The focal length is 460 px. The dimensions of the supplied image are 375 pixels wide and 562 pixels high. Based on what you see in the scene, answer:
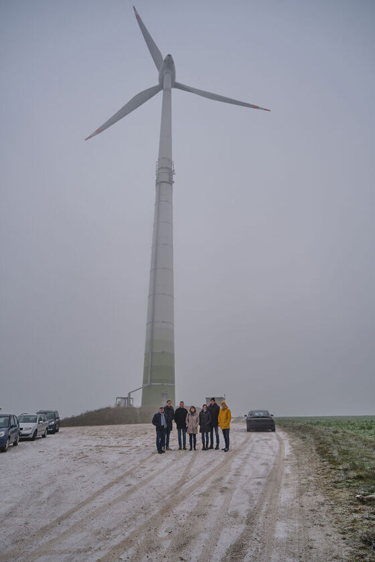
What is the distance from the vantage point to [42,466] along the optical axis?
15109 mm

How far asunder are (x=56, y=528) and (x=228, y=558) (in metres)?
3.39

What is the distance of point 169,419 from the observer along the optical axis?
1883 cm

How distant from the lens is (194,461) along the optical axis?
15.6m

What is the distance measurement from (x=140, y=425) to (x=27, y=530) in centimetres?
2853

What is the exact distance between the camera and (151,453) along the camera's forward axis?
1767cm

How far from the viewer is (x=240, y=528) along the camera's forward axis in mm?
8227

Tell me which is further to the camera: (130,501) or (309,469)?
(309,469)

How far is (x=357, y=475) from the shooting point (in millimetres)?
12305

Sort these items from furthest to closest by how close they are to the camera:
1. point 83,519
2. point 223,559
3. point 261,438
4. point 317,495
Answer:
point 261,438
point 317,495
point 83,519
point 223,559

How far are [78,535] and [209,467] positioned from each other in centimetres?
708

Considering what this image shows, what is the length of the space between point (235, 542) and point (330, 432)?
2126 centimetres

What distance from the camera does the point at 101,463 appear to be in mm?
15391

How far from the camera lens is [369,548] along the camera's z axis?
7137 millimetres

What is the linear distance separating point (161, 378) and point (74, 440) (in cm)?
2949

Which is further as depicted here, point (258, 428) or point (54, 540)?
point (258, 428)

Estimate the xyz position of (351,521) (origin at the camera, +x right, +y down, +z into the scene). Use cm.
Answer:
(300, 440, 844)

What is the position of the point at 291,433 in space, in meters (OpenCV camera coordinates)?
(6.56, 9.60, 29.12)

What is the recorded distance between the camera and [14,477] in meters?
13.3

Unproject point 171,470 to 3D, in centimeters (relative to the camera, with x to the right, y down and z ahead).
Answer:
(-48, 575, 1405)

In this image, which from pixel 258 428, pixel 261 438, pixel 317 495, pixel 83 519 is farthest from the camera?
pixel 258 428

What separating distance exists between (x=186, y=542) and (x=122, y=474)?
241 inches

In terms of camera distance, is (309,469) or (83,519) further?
(309,469)
